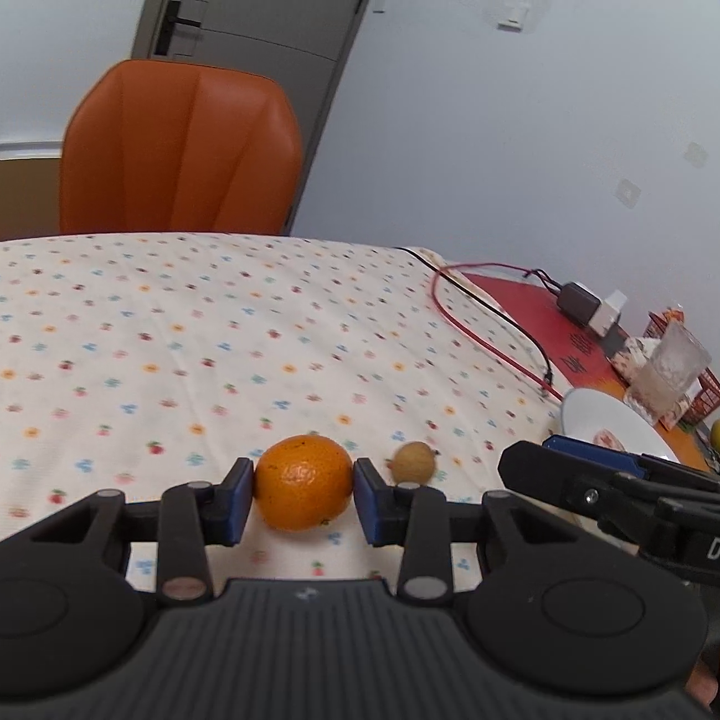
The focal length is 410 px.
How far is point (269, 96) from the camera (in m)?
0.719
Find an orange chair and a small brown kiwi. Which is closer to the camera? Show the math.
Orange chair: at (181, 147), depth ≈ 74.0 cm
Small brown kiwi: at (414, 463), depth ≈ 21.1 cm
Compare the depths: 21.1 < 74.0
Closer: small brown kiwi
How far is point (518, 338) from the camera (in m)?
0.414
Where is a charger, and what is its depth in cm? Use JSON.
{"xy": [588, 305], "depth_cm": 52.2}
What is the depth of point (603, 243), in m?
0.714
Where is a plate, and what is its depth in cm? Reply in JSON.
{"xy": [599, 416], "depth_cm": 30.5}
